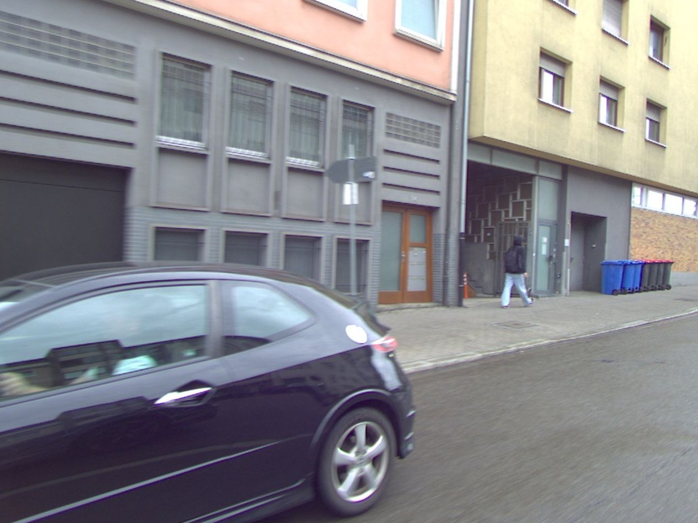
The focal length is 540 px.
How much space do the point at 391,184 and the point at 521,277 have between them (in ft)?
13.9

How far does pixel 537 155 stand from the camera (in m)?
15.8

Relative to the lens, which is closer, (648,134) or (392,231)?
(392,231)

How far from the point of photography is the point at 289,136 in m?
10.4

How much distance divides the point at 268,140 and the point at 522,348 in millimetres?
5674

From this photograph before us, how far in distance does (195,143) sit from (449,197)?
6416 mm

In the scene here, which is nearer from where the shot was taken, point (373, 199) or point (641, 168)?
point (373, 199)

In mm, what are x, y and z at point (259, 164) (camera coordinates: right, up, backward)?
(-1661, 1716, -9941)

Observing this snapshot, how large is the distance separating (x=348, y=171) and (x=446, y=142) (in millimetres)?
5401

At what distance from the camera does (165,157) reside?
8.85 metres

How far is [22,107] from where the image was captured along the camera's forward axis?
7430 millimetres

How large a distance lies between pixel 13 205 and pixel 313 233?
509 centimetres

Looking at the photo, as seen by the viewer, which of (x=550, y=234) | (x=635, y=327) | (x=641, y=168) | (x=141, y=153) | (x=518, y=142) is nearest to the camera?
(x=141, y=153)

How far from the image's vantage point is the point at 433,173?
508 inches

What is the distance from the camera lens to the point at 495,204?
675 inches

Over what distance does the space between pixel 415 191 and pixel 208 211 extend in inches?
201

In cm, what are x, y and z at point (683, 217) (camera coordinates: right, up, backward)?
(1309, 169, -2185)

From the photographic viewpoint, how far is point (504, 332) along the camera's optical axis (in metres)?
9.95

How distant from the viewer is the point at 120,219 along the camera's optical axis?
8.66 m

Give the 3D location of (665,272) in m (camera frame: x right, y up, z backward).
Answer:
(11.08, -0.36, -19.53)

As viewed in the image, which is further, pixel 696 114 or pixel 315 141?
pixel 696 114

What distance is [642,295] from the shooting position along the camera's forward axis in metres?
17.0

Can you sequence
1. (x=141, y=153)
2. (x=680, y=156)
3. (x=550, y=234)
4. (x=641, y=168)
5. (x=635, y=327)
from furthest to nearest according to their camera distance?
1. (x=680, y=156)
2. (x=641, y=168)
3. (x=550, y=234)
4. (x=635, y=327)
5. (x=141, y=153)
